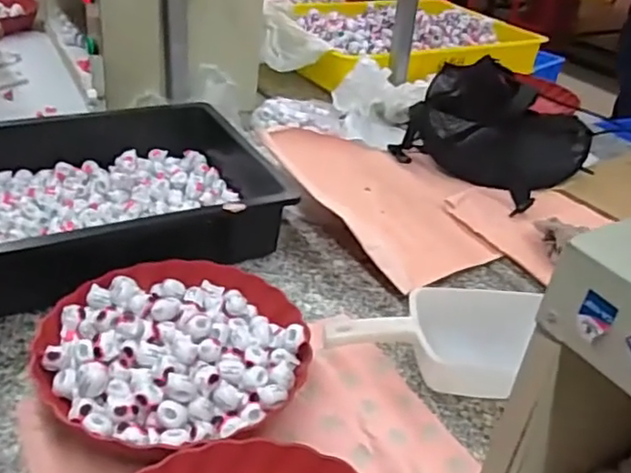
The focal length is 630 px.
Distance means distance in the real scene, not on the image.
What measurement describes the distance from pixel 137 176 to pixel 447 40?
0.89 m

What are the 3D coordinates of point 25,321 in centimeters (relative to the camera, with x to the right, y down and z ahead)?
(-30.1, 8.8, 65.1)

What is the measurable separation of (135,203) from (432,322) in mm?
394

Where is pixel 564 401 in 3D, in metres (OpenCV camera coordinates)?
(0.203, 0.135, 0.514)

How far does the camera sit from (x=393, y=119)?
3.867ft

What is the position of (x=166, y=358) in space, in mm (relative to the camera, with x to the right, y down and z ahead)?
(-131, 107, 550)

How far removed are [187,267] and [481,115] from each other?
1.893 ft

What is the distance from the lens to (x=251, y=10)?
108.2 cm

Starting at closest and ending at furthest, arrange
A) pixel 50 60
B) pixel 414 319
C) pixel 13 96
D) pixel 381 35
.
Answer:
pixel 414 319 < pixel 13 96 < pixel 50 60 < pixel 381 35

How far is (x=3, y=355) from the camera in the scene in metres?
0.61

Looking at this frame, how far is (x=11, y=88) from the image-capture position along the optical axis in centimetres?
112.7

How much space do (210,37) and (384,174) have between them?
38.8 centimetres

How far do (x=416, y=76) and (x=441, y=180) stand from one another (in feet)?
1.24

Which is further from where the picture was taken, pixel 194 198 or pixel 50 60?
pixel 50 60

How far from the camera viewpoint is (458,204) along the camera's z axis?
3.079 ft

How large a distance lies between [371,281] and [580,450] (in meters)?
0.32

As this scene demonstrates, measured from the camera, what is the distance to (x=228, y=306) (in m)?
0.65

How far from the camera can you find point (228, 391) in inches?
21.62

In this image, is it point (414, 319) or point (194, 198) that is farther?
point (194, 198)

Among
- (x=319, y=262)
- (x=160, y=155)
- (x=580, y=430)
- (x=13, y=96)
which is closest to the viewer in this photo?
(x=580, y=430)

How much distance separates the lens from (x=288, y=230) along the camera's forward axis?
0.84 metres

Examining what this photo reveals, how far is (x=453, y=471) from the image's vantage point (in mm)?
544

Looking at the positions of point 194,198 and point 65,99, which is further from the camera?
point 65,99
